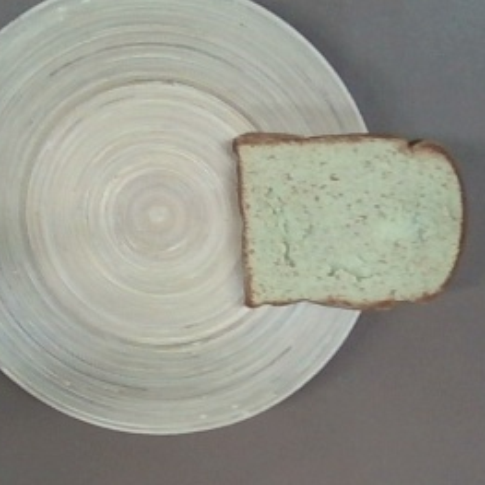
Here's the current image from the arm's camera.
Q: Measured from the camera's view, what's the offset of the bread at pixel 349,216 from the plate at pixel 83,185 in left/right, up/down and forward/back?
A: Right by 17.7 centimeters, down by 2.7 centimeters, back by 3.4 centimeters.
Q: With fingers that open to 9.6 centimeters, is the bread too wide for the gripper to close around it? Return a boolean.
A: True
